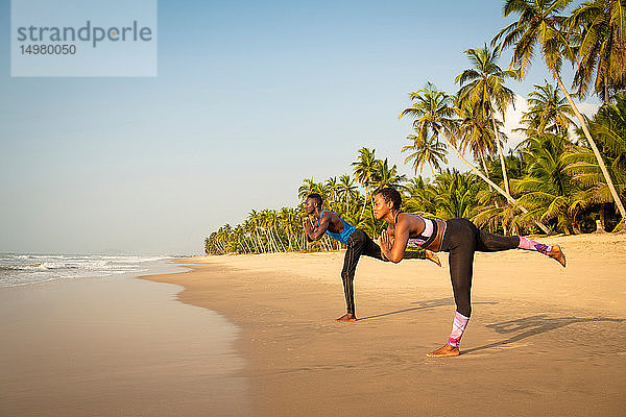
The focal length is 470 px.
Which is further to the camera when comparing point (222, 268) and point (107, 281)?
point (222, 268)

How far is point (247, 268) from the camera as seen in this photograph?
29.8 meters

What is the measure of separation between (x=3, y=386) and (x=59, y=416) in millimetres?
1111

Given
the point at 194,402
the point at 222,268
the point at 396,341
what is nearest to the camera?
the point at 194,402

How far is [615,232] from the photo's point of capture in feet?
76.2

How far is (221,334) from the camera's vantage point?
5.93 m

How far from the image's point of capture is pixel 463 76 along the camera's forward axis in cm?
3616

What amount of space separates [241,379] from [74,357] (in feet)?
6.73

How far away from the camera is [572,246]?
20.0m

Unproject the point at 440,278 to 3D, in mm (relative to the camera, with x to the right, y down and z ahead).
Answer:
(3620, 1995, 13328)

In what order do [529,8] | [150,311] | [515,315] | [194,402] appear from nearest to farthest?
[194,402]
[515,315]
[150,311]
[529,8]

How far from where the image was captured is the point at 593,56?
24109mm

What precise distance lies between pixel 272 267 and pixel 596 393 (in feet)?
84.7

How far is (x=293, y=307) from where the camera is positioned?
827cm

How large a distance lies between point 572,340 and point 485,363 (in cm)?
150

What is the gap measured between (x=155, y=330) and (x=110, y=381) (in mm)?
2472

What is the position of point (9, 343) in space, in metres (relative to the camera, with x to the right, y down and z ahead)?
(-3.56, 1.58, 5.52)

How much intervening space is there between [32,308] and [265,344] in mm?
6145

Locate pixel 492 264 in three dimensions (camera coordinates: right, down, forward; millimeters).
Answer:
(6861, 2128, 17938)

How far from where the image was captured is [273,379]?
3.76 meters

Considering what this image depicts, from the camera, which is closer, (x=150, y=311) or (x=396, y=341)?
(x=396, y=341)

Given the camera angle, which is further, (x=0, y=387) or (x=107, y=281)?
(x=107, y=281)

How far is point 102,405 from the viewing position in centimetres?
317
